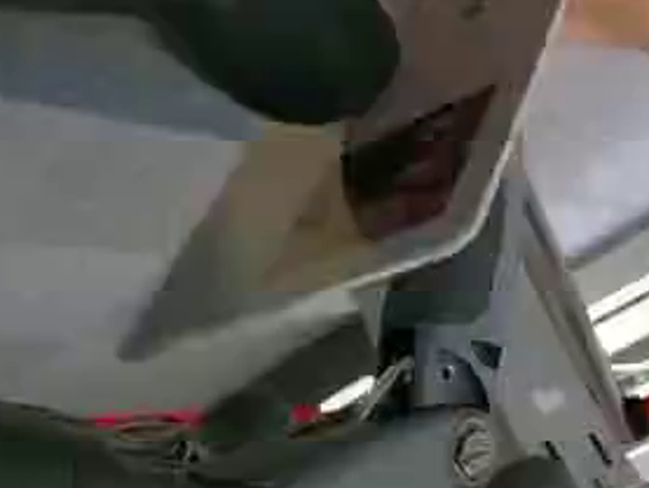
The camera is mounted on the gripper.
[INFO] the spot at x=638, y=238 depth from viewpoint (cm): 341
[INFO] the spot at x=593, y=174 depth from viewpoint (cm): 291
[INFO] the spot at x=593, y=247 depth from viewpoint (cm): 342
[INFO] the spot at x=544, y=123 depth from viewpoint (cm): 254
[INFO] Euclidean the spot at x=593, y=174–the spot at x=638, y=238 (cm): 61
